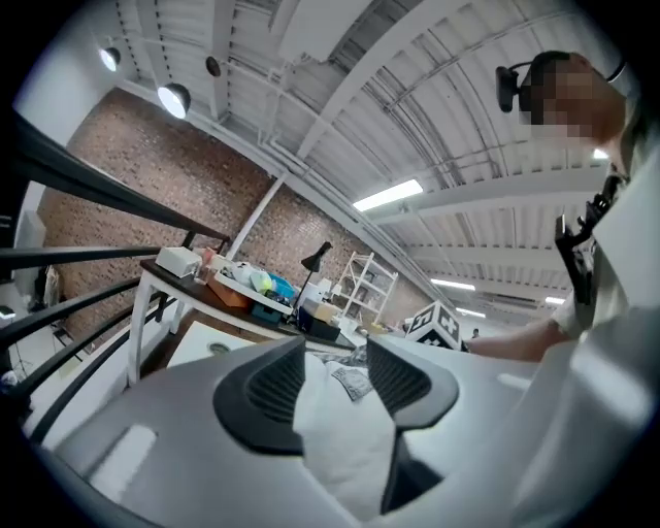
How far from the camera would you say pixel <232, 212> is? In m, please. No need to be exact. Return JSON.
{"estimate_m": 2.37}

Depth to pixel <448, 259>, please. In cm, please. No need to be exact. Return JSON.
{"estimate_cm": 289}

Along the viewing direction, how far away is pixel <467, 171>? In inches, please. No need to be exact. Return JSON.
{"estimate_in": 57}

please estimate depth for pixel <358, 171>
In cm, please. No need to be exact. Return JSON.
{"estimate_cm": 245}

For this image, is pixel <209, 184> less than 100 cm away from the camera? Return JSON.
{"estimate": false}

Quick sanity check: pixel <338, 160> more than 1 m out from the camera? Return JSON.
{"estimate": true}

